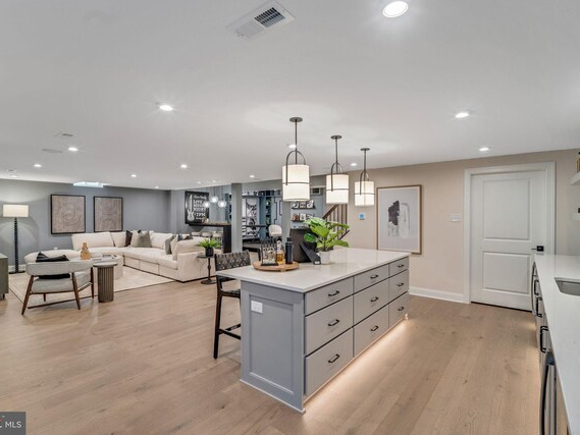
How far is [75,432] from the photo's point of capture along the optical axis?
1.95 metres

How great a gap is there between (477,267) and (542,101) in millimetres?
3114

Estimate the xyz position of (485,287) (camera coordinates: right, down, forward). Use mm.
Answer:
(2985, 1075, 4812)

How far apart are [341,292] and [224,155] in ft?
9.28

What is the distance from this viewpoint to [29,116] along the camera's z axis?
2.64 metres

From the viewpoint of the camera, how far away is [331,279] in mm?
2423

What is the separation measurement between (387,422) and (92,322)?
369 centimetres

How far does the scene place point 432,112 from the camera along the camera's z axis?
2.67 m

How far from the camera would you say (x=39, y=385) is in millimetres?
2463

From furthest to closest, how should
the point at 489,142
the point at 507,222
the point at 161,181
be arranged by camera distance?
the point at 161,181 → the point at 507,222 → the point at 489,142

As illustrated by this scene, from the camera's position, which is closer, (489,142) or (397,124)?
(397,124)

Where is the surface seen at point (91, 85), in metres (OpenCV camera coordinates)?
(-1.33, -0.89, 2.03)

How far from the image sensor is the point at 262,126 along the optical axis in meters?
3.03

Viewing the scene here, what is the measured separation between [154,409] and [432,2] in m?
2.90

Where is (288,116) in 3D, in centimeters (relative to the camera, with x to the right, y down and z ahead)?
(-1, -89, 273)

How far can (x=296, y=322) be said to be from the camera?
85.7 inches

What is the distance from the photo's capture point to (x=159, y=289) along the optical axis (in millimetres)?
5616

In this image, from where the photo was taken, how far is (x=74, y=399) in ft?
7.50

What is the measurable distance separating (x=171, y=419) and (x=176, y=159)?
3.66 metres

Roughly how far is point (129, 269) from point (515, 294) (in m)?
7.86

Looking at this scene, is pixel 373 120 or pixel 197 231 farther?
pixel 197 231

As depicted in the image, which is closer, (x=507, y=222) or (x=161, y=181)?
(x=507, y=222)

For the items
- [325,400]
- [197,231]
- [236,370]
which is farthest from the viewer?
[197,231]
